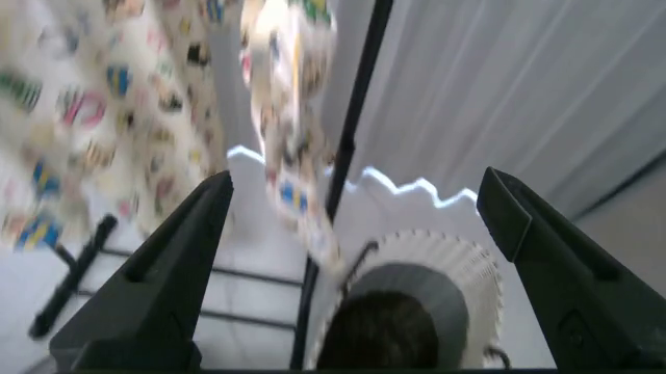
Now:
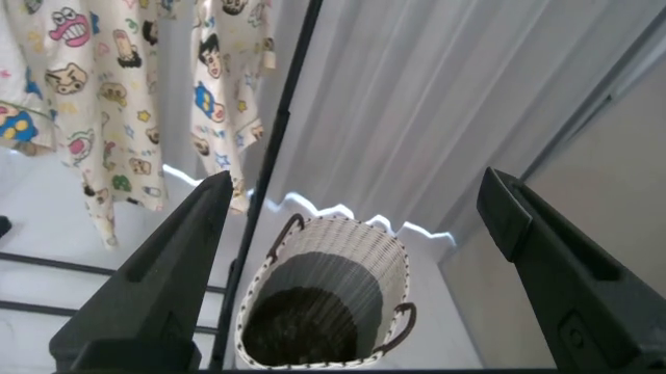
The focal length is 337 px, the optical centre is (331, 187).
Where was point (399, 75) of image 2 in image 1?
[499, 35]
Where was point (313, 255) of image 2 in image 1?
[392, 266]
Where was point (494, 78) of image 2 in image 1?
[645, 22]
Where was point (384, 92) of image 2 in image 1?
[479, 58]
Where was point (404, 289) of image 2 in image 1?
[496, 325]
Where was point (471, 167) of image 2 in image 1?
[592, 137]
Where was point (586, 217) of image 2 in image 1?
out of view
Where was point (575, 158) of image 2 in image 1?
out of view
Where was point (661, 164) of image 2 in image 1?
out of view
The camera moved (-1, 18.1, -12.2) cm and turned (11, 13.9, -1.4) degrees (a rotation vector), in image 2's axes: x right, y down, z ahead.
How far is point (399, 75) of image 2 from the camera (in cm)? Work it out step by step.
Match in image 1: (499, 35)
Lens distortion: small
With the camera's turn undone = (499, 35) rotated by (-11, -13.9, 1.4) degrees = (402, 119)
Shift in y = 119 − 75 = 44 px
Pixels from centre = 119 − 187 = -68 px
Depth = (focal length × move down − pixels from centre × move ahead) ÷ shift = (337 × 18.1 − (-68) × (-12.2)) ÷ 44 = (6099.7 − 829.6) ÷ 44 = 5270.1 ÷ 44 = 119.8 cm
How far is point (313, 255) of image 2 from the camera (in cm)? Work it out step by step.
Match in image 1: (392, 266)
Lens distortion: small
With the camera's turn undone = (392, 266) rotated by (-11, -13.9, 1.4) degrees = (308, 338)
Shift in y = 338 − 255 = 83 px
Pixels from centre = 338 − 187 = 151 px
Depth = (focal length × move down − pixels from centre × move ahead) ÷ shift = (337 × 18.1 − 151 × (-12.2)) ÷ 83 = (6099.7 − (-1842.2)) ÷ 83 = 7941.9 ÷ 83 = 95.7 cm
